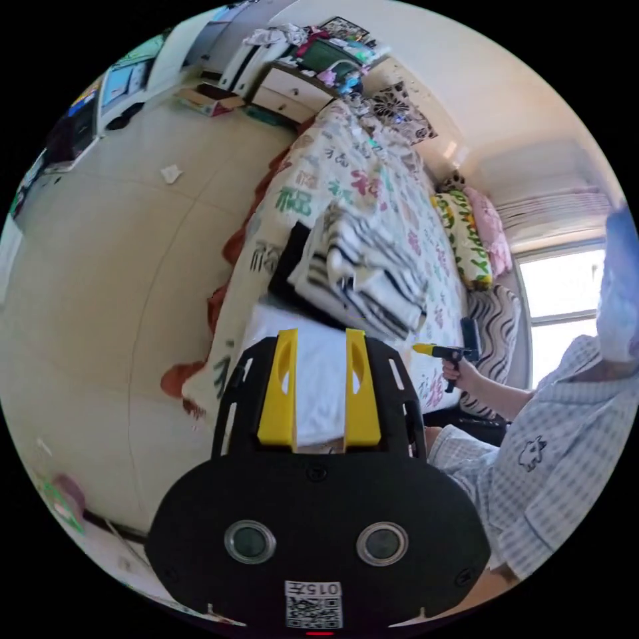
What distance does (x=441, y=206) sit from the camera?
1.374 meters

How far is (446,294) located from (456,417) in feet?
3.377

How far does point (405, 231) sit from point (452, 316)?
0.728 metres

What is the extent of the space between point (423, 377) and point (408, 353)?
20.8 centimetres

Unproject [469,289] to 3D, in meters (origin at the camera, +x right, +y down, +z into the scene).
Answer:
(1.585, -0.393, 1.635)

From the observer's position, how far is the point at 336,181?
59.8cm

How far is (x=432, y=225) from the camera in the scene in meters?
1.198

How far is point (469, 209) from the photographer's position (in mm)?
1387

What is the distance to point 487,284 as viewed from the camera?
4.774ft

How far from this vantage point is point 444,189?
1.538 m

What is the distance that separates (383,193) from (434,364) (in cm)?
94.1

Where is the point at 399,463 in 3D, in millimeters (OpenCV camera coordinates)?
(24, 44, 47)

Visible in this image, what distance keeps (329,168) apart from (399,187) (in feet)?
2.209

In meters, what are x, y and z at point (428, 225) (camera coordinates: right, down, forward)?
(0.793, -0.747, 1.150)

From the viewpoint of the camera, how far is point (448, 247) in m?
1.399

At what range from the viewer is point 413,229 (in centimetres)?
94.2

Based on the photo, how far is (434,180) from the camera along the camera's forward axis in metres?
1.565
